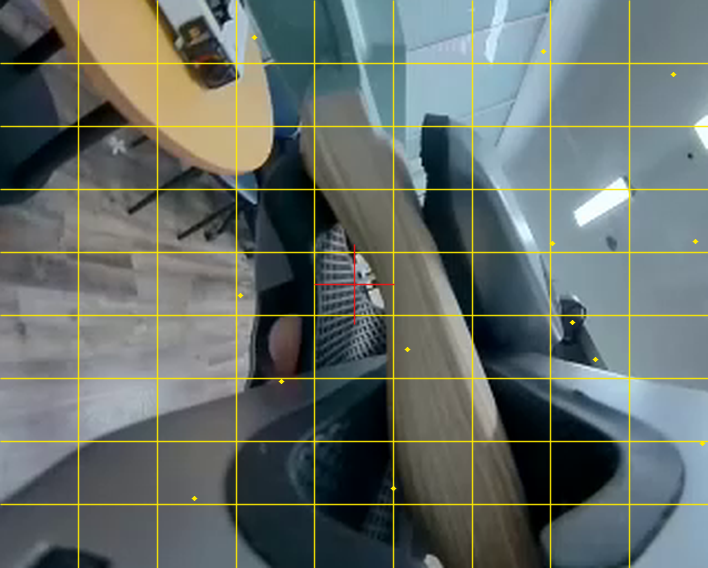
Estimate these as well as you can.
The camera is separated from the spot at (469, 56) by 1.7 metres.
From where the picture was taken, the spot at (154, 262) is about 1.3 metres away.
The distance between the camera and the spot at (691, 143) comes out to 1.7 metres.
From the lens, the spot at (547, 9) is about 1.4 metres away.
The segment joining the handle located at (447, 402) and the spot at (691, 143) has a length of 3.4 metres.
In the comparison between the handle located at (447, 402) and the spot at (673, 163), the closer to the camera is the handle located at (447, 402).
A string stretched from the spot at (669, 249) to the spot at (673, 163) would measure 0.9 metres.
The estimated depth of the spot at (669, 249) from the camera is 2.4 metres.
